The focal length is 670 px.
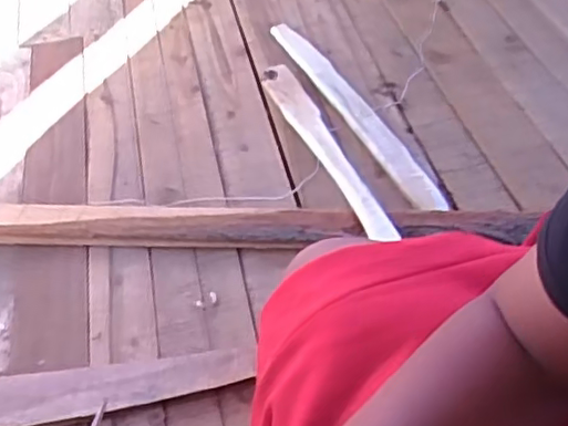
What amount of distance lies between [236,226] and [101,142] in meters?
0.27

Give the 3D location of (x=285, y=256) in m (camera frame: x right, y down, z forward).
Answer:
(0.002, 0.050, 0.780)

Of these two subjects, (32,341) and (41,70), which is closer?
(32,341)

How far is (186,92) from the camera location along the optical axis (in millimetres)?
1020

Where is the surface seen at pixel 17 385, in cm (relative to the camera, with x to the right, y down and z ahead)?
(-25.9, 16.8, 67.1)

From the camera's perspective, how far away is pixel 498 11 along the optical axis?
116.6 centimetres

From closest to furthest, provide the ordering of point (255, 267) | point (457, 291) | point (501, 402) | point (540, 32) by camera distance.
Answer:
point (501, 402), point (457, 291), point (255, 267), point (540, 32)

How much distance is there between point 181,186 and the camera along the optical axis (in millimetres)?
885

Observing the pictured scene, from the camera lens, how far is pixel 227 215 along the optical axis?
807mm

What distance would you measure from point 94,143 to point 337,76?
37.2cm

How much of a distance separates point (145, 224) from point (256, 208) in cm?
13.3

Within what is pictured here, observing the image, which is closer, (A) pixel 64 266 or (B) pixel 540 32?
(A) pixel 64 266

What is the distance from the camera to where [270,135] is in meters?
0.96

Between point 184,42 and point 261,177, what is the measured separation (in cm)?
35.6

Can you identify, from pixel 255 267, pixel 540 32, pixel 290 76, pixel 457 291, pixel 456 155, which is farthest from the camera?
pixel 540 32

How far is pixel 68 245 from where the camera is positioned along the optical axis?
0.80m

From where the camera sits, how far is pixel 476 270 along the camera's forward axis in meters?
0.54

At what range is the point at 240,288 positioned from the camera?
76.3 centimetres

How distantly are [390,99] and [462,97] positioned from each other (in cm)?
11.1

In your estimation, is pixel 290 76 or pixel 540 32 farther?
pixel 540 32

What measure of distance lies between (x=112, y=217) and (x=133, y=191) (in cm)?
6.8

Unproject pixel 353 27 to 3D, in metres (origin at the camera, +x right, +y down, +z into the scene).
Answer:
(0.121, -0.324, 1.147)

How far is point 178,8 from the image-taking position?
1.22 meters
